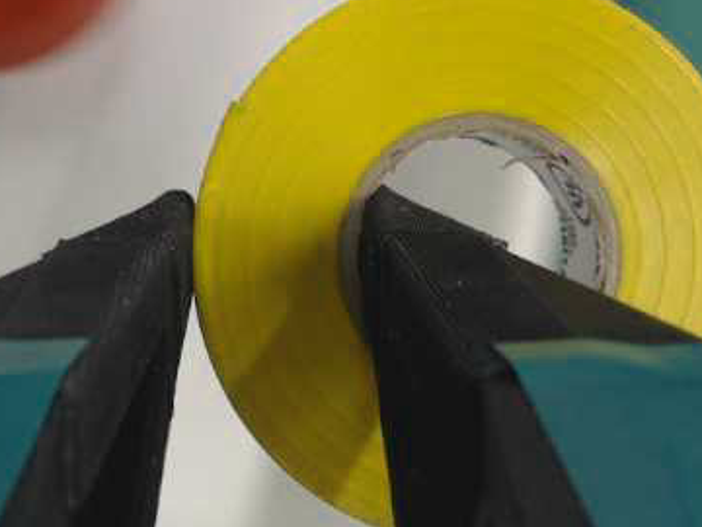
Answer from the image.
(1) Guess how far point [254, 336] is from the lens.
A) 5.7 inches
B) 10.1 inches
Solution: A
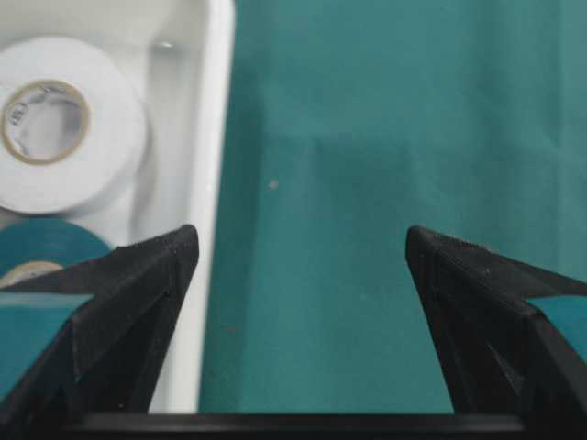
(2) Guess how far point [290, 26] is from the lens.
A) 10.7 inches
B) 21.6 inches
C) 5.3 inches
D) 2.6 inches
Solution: A
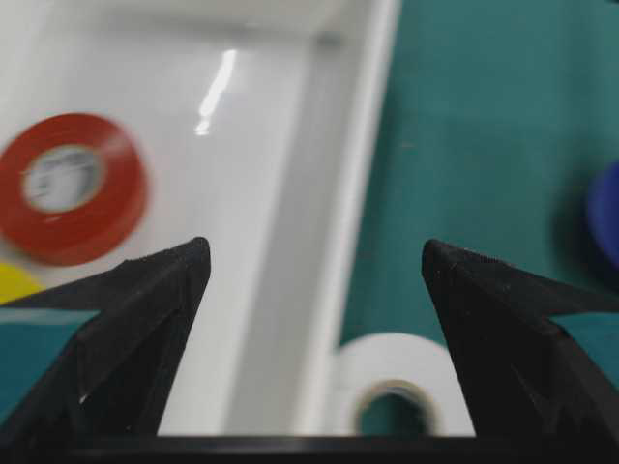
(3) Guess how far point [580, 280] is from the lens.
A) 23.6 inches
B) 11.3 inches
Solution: B
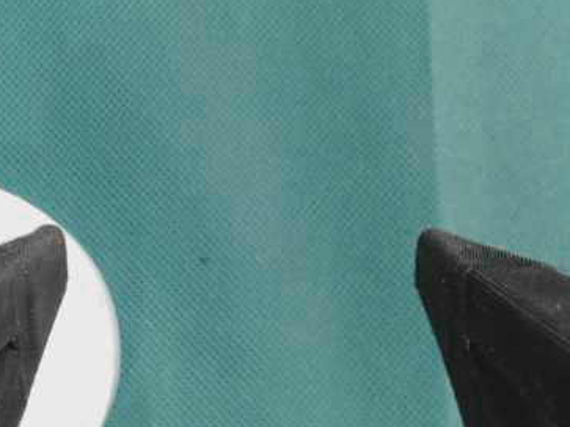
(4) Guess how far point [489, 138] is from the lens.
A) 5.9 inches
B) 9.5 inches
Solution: B
